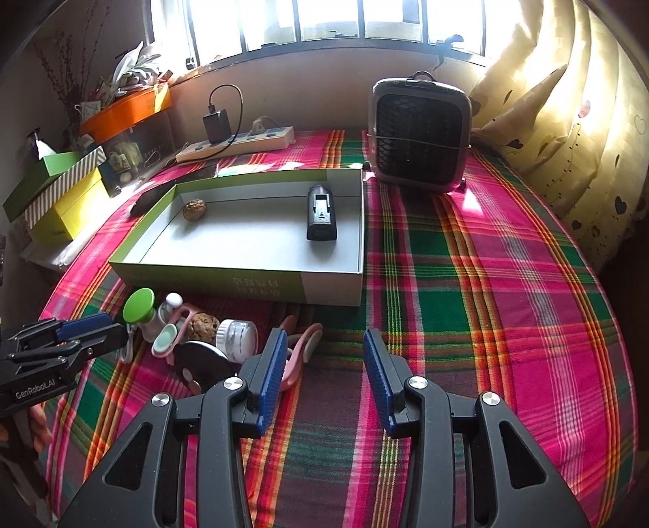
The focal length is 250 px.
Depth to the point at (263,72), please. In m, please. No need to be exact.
0.43 meters.

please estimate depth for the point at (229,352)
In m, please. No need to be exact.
Looks like 0.13 meters.

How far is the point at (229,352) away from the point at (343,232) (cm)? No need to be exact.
I get 15 centimeters.

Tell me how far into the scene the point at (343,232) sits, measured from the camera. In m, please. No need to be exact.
Somewhere near 0.23 meters.

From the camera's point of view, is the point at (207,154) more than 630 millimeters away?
no

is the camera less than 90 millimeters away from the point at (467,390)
no

